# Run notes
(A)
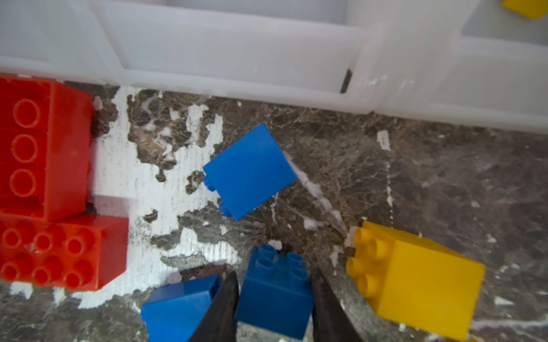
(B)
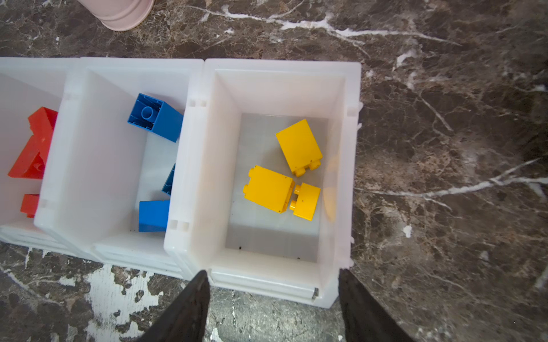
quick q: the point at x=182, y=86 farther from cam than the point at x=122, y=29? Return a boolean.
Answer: false
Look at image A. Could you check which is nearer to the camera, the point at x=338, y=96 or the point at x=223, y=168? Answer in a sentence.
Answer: The point at x=338, y=96 and the point at x=223, y=168 differ in depth, and the closer of them is the point at x=338, y=96.
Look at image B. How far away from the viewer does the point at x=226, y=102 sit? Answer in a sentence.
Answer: By my estimate, the point at x=226, y=102 is 17.7 centimeters from the camera.
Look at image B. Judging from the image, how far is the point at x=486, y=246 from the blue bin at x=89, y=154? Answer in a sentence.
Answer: The Euclidean distance from the point at x=486, y=246 to the blue bin at x=89, y=154 measures 38.0 centimeters.
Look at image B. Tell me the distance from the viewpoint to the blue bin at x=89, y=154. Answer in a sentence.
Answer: The z-distance from the camera to the blue bin at x=89, y=154 is 17.8 centimeters.
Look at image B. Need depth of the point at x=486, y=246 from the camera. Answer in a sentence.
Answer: Seen from the camera, the point at x=486, y=246 lies at a depth of 18.1 centimeters.
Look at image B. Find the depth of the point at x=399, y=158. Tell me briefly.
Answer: The depth at the point at x=399, y=158 is 20.0 centimeters.
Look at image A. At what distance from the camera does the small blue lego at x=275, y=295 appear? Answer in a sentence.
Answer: The small blue lego at x=275, y=295 is at a depth of 7.8 centimeters.
